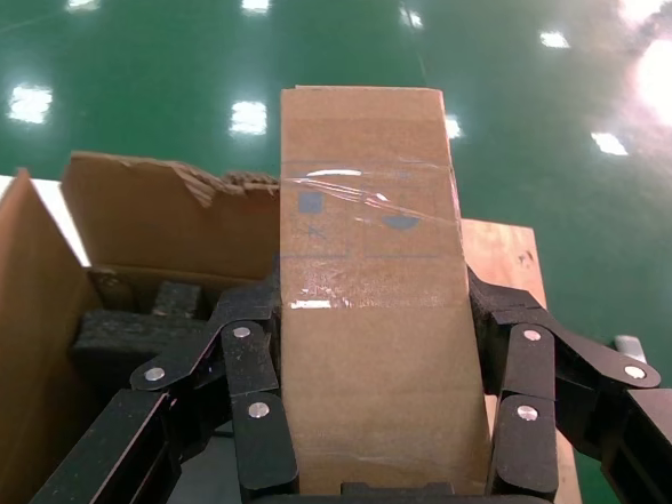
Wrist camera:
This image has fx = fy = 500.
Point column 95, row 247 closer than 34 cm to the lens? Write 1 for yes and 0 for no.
0
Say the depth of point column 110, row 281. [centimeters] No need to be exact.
Roughly 52 cm from the viewpoint.
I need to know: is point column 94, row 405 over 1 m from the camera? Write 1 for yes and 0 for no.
0
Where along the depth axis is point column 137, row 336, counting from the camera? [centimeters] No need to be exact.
The depth is 47 cm.
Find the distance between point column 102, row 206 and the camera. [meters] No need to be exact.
0.44 m or so.
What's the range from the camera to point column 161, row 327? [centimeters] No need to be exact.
Roughly 48 cm from the viewpoint.
